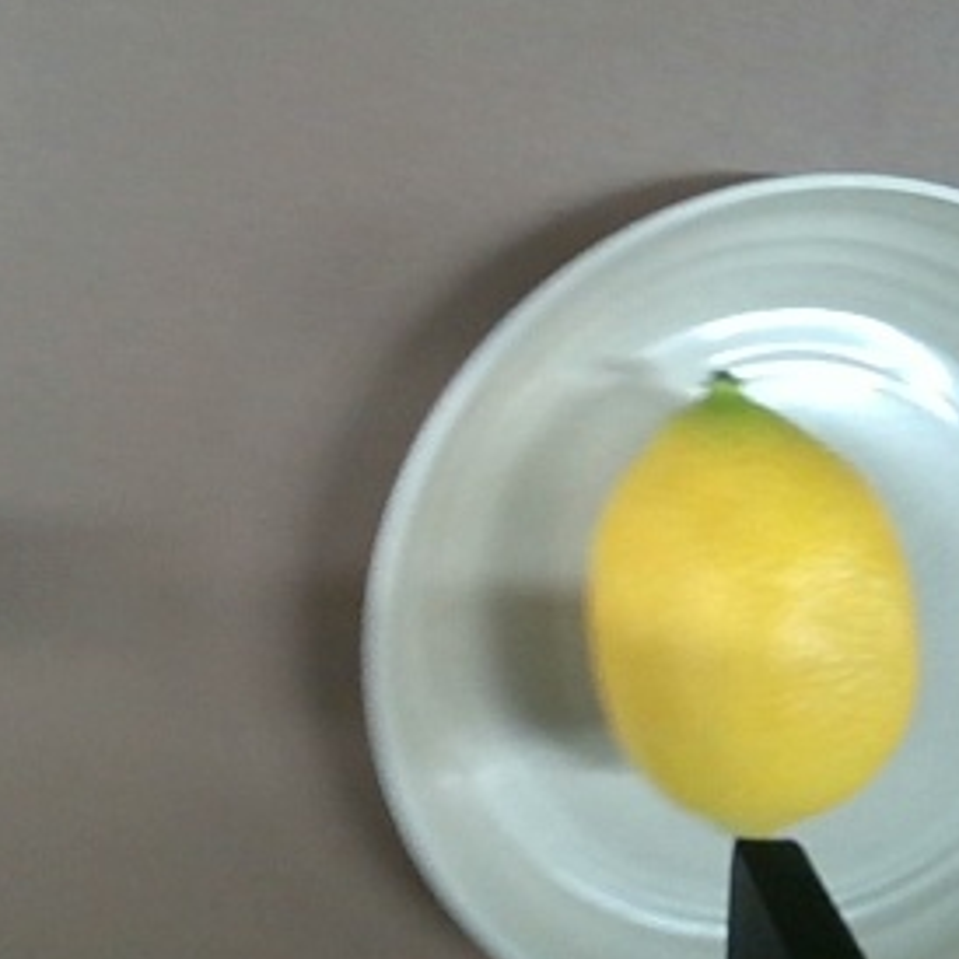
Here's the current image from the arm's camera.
Operator: In a 1x2 grid whose cells are indexed by increasing x, which cell contains the lemon, column 1 or column 0?
Robot: column 1
Operator: One statement says the lemon is right of the image centre; another says it is left. Which should be rejected, the first or the second?
Robot: the second
